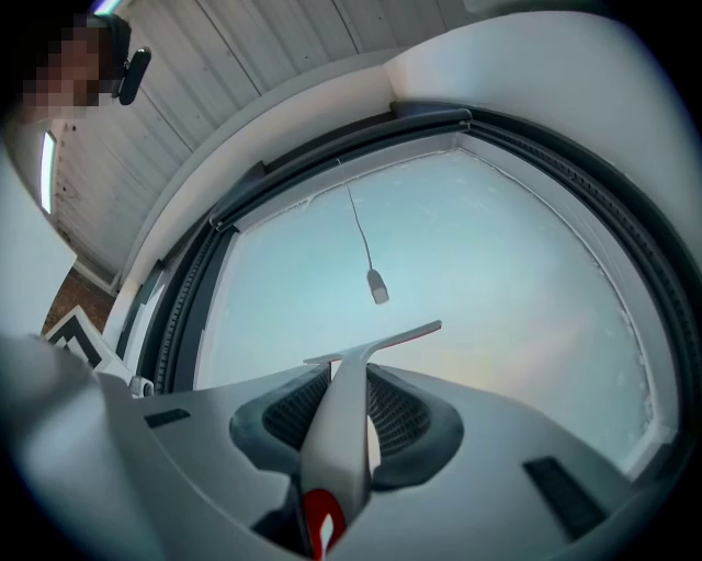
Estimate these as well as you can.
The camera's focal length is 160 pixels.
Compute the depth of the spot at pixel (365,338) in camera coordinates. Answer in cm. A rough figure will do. Roughly 19 cm from the viewpoint.
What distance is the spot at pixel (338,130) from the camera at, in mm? It's roughly 777 mm from the lens.
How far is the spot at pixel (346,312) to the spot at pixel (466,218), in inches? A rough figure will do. Roughly 9 in.
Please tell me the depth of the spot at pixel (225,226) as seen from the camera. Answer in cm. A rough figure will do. 43 cm or so.
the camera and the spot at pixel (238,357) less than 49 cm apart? yes
